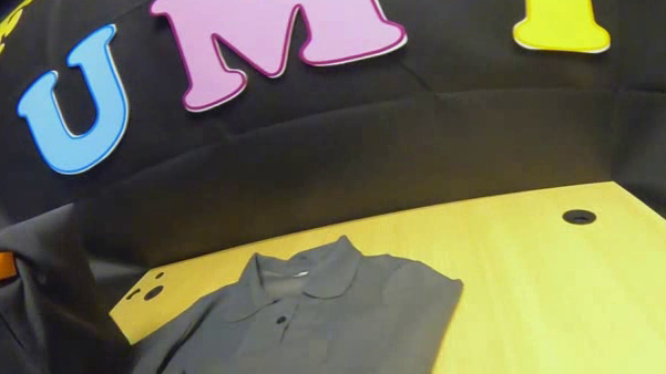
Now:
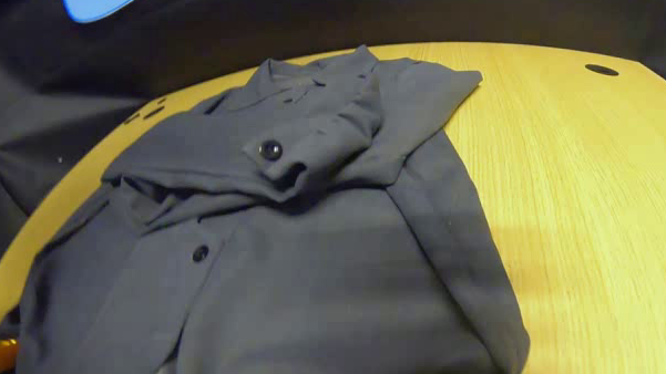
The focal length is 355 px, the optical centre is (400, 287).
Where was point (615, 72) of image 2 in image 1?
[595, 212]
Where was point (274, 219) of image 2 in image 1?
out of view
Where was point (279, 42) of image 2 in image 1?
[263, 218]
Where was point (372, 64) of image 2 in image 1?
[357, 263]
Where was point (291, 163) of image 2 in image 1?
out of view
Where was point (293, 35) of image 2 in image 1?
[273, 215]
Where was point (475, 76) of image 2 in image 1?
[458, 281]
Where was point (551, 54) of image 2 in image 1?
[528, 205]
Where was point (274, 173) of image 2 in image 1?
out of view
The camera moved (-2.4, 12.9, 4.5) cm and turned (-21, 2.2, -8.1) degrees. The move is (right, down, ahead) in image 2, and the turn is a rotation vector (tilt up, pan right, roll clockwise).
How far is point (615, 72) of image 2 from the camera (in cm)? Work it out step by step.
Same point in image 1: (595, 212)
Lens distortion: too large to triangulate
Depth by eye ≈ 38.4 cm
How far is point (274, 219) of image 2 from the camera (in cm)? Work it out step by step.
Same point in image 1: out of view, so can't triangulate
Depth by eye ≈ 22.9 cm
